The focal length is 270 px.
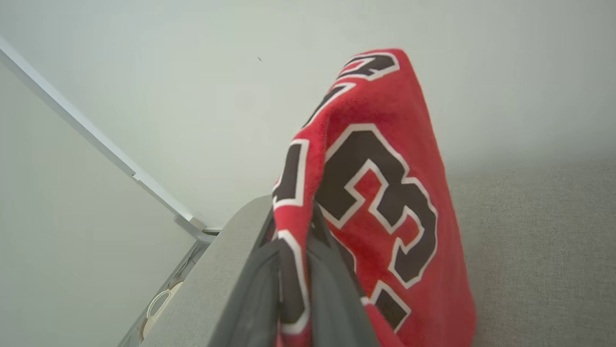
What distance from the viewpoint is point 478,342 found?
0.202 m

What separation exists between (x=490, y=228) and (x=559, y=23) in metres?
0.241

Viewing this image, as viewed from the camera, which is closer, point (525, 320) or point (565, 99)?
point (525, 320)

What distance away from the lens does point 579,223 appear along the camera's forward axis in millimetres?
225

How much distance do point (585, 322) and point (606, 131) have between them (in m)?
0.291

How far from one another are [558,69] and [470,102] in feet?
0.331

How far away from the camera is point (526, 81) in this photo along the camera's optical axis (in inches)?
13.90

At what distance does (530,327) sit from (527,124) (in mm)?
299

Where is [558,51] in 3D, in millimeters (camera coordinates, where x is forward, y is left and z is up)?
(319, -290, 141)

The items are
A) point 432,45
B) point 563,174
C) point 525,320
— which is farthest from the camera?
point 432,45

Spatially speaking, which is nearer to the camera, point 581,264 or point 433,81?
point 581,264

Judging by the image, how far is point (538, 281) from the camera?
210 mm

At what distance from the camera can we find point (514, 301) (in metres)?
0.210

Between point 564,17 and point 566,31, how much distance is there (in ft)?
0.050

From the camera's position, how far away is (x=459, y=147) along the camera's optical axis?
1.487ft

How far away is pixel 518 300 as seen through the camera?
0.209m

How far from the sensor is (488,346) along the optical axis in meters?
0.197

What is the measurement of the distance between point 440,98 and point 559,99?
14.2 cm

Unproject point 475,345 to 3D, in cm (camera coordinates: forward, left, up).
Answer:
(20.2, -13.3, -13.6)

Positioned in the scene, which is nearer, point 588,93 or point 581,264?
point 581,264

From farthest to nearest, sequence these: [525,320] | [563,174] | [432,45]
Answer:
1. [432,45]
2. [563,174]
3. [525,320]

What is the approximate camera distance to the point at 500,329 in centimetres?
20.1

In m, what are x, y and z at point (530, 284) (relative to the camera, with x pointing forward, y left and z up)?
(0.212, -0.182, -0.090)
